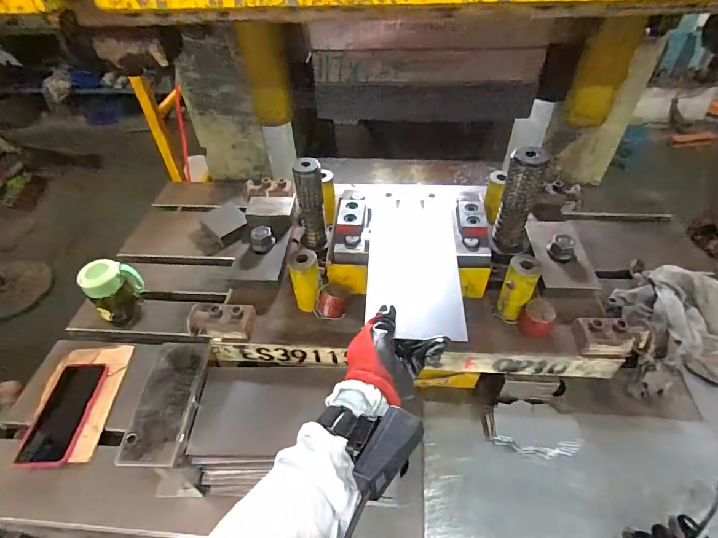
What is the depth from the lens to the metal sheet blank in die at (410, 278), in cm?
56.8
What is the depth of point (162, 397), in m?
0.518
